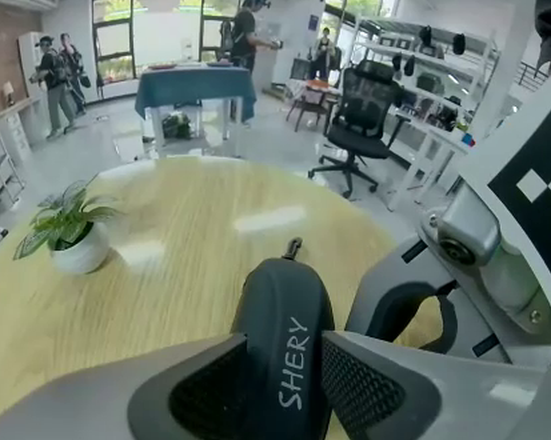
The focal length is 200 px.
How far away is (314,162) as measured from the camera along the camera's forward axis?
221.5cm

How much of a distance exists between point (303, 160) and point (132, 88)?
16.415 feet

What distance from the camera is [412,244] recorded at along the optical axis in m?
0.104

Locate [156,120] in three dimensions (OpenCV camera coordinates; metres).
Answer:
(-1.053, -0.890, 1.572)

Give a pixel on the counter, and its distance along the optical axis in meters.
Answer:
(180, 256), 0.200 meters

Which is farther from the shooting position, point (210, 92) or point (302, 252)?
point (210, 92)

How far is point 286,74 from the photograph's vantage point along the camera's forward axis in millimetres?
5120

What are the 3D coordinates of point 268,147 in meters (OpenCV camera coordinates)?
(-0.083, -0.869, 2.342)

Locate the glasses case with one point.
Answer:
(279, 287)

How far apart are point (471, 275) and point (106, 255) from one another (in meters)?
0.297

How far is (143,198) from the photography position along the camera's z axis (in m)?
0.261

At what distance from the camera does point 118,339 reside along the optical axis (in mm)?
128

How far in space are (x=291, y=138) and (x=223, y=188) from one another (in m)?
2.638

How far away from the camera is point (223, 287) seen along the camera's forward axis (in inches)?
7.18

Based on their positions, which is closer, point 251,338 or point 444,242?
point 444,242

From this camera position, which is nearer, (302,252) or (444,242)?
(444,242)

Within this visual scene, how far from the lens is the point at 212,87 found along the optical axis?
142.5 centimetres

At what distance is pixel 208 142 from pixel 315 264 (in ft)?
7.878

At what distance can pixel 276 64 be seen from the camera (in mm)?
4826
